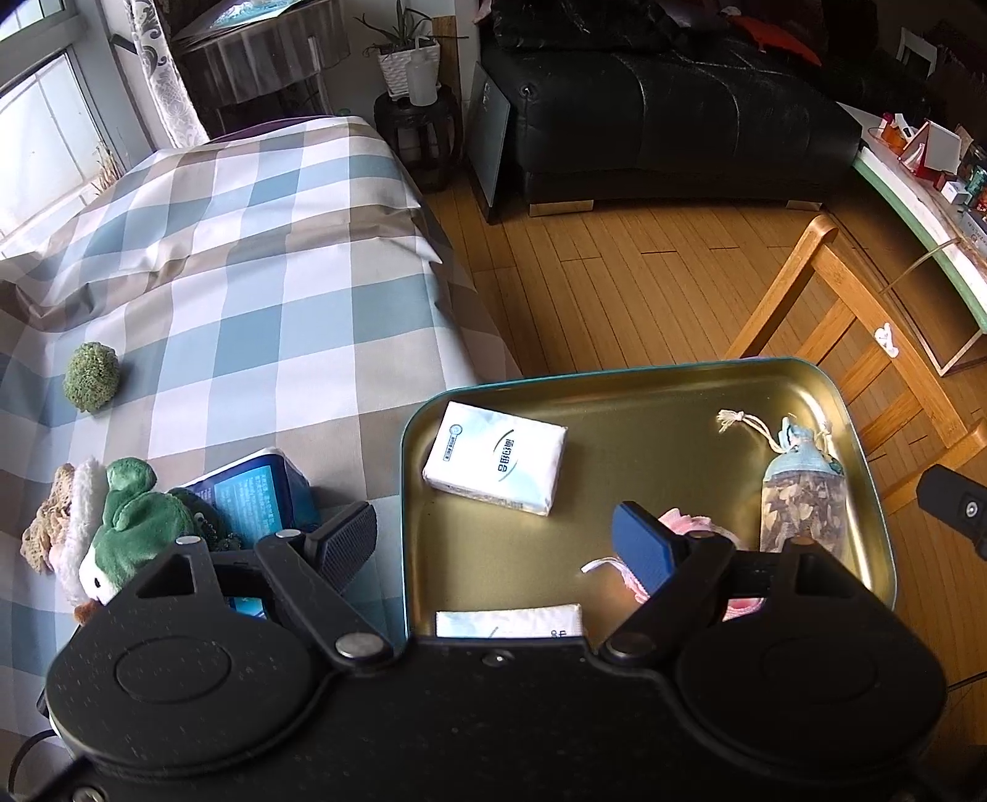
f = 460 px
Would you say the tissue pack at (496, 458) is wider than 3 centimetres?
Yes.
Looking at this photo, is the checked cloth at (258, 296) or the tissue pack at (496, 458) farther from where the picture was taken?
The checked cloth.
Camera-to-green plush toy at (124, 525) range, in centimetres?
Roughly 14.2 centimetres.
If I drew a straight line from the checked cloth at (258, 296) to the tissue pack at (496, 458), how long would it be, in centimetres?
Roughly 25.8 centimetres.
